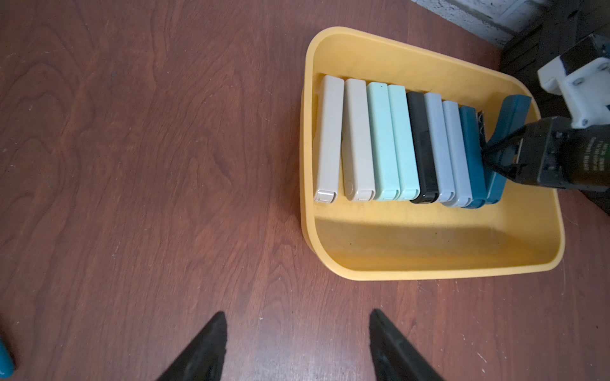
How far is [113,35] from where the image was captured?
23.4cm

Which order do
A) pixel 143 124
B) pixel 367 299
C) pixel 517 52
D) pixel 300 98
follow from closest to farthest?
pixel 143 124 < pixel 367 299 < pixel 300 98 < pixel 517 52

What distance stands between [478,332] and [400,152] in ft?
0.865

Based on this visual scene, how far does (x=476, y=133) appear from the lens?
0.296m

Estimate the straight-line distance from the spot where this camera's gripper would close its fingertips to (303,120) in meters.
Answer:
0.151

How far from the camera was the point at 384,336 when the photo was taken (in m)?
0.077

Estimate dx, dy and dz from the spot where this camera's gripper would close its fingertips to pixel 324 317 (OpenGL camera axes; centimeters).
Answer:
(2.6, -8.4, -14.9)

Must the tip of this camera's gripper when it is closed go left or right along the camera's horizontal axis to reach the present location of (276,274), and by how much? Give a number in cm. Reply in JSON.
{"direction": "left", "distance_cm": 2.8}

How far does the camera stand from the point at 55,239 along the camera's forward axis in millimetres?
192

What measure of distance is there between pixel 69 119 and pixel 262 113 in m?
0.190

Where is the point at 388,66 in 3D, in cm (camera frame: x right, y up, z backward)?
(10.4, 14.2, -25.7)

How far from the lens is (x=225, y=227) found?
0.763 feet

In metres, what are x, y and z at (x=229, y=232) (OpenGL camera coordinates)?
(-0.078, -0.041, -0.233)

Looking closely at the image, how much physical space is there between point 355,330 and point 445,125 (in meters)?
0.275

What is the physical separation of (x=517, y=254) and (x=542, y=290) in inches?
4.64

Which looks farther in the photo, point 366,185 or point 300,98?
point 300,98

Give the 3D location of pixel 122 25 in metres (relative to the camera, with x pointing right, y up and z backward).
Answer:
(-0.200, 0.175, -0.238)

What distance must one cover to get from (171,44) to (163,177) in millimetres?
150

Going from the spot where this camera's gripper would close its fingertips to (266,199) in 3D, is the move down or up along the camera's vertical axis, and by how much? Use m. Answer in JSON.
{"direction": "up", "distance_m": 0.043}

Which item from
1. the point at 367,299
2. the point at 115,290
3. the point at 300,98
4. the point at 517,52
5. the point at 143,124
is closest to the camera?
the point at 115,290

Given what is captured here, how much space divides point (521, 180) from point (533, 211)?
0.087m

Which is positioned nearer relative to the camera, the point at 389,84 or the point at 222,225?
the point at 222,225

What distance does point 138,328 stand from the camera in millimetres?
197

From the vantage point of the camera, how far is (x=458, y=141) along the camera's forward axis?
0.285m

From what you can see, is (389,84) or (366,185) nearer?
(366,185)

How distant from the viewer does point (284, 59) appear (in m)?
0.287

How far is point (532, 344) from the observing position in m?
0.318
